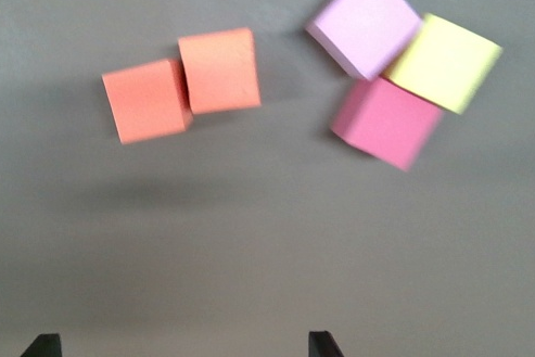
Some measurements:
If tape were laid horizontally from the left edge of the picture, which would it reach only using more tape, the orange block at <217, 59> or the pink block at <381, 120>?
the pink block
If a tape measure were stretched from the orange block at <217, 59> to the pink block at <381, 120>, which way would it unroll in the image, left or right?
right
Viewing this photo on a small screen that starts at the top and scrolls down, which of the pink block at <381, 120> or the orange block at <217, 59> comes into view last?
the pink block
